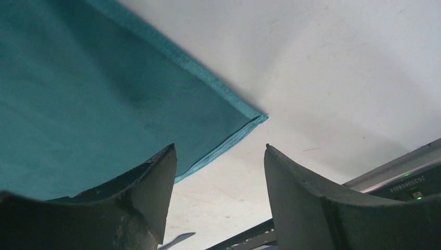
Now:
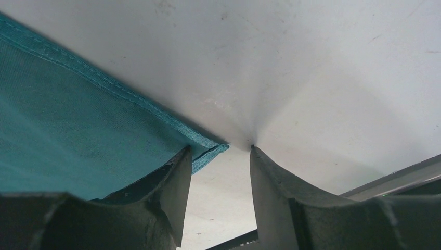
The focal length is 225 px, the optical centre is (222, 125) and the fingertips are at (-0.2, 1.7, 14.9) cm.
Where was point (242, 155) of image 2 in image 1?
[278, 128]
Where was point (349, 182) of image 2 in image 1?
[374, 159]
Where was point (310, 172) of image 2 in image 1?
[339, 146]
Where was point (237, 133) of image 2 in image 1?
[277, 103]
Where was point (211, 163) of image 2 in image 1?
[250, 135]
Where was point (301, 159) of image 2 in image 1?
[332, 132]
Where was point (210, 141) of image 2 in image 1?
[253, 111]
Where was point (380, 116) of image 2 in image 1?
[405, 86]
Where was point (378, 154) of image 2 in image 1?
[403, 127]
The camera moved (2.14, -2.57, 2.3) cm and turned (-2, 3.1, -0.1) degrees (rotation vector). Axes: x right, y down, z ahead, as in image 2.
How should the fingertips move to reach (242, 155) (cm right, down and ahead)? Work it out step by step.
Match in image 1: (278, 128)
Lens distortion: small
Without the rotation = (278, 128) rotated by (2, -3.1, 0.1) degrees = (265, 120)
Disparity in y = 120 - 155 = -35 px
Pixels from centre = 120 - 125 = -5 px
Depth = (focal length * move down - pixels from centre * move ahead) / disparity = (225 * (-2.57) - (-5) * 2.3) / (-35) = (-578.25 - (-11.5)) / (-35) = -566.75 / (-35) = 16.2 cm
Right of the camera = (x - centre x) * depth / focal length = (242 - 222) * 16.2 / 225 = 1.4 cm
Down from the camera = (y - centre y) * depth / focal length = (155 - 125) * 16.2 / 225 = 2.2 cm
Offset = (right, down, depth) - fingertips = (1.4, 2.2, 16.2) - (-0.2, 1.7, 14.9) = (1.6, 0.5, 1.3) cm
Would closing now pinch that exact spot? maybe
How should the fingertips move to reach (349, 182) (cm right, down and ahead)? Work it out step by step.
Match in image 1: (374, 159)
Lens distortion: small
Without the rotation = (374, 159) rotated by (2, -3.1, 0.1) degrees = (356, 150)
Disparity in y = 150 - 182 = -32 px
Pixels from centre = 150 - 125 = 25 px
Depth = (focal length * move down - pixels from centre * move ahead) / disparity = (225 * (-2.57) - 25 * 2.3) / (-32) = (-578.25 - 57.5) / (-32) = -635.75 / (-32) = 19.9 cm
Right of the camera: about 11.4 cm
Down from the camera: about 5.1 cm
Offset = (right, down, depth) - fingertips = (11.4, 5.1, 19.9) - (-0.2, 1.7, 14.9) = (11.6, 3.4, 5.0) cm
Would closing now pinch that exact spot? no
